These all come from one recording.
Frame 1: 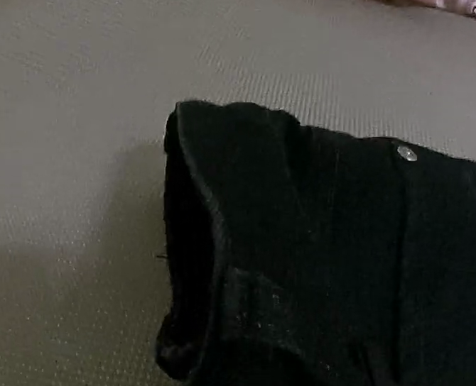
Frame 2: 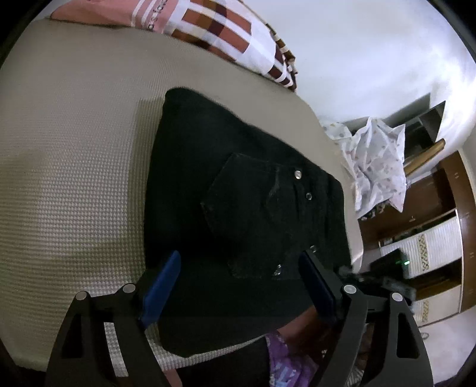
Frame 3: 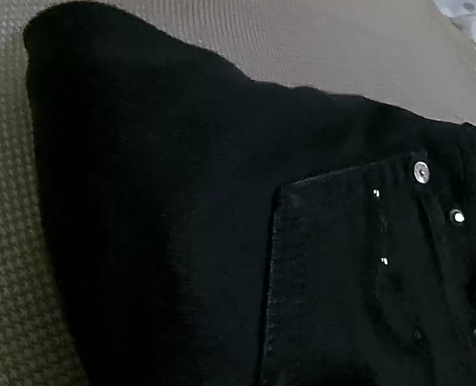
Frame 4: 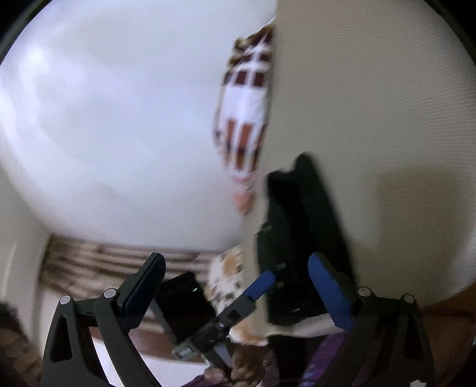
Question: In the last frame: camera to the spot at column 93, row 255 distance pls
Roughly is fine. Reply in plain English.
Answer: 1.38 m, roughly.

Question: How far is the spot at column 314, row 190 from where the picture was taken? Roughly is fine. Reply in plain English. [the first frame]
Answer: 0.17 m or so.

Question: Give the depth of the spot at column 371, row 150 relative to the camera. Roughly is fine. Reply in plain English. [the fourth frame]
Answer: About 0.12 m.

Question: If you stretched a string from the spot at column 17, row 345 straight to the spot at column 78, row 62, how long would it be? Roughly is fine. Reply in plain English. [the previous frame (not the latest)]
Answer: About 0.08 m, straight-line.

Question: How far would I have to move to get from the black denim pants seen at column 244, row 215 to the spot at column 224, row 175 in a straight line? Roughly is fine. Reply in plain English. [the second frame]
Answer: The distance is about 0.04 m.

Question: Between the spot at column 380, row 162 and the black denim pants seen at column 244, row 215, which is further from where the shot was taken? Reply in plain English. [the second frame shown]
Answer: the spot at column 380, row 162

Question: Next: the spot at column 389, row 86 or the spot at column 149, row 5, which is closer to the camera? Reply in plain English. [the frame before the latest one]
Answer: The spot at column 149, row 5 is nearer the lens.

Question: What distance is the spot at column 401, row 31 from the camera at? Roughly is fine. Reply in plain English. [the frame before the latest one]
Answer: That's 0.38 m.

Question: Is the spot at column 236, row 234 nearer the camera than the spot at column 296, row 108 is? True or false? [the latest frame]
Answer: False.

